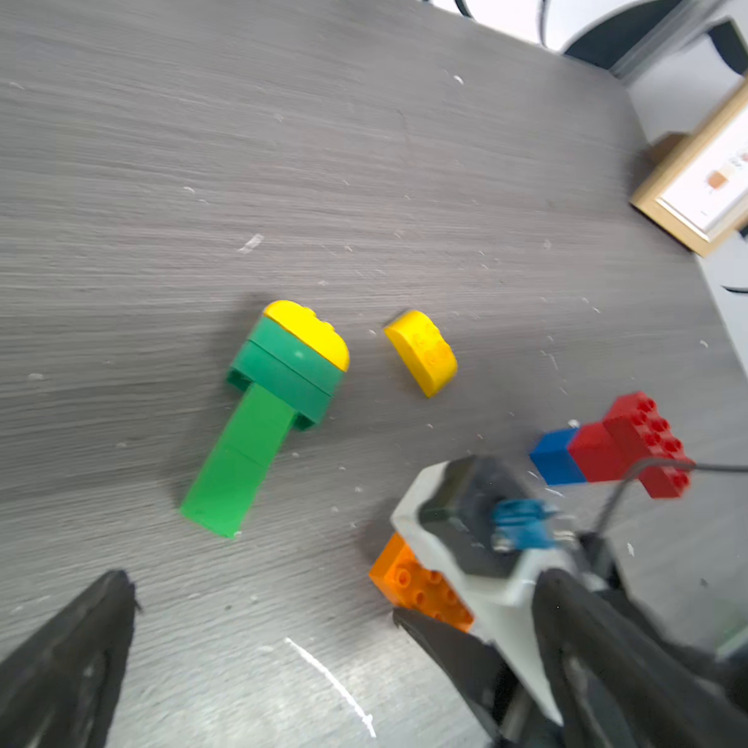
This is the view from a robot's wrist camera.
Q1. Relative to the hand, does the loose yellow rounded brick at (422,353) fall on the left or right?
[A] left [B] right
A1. B

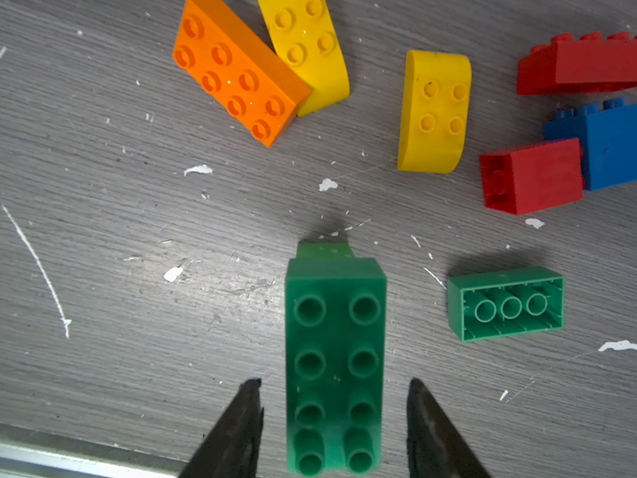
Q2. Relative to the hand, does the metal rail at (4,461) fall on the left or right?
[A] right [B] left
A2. B

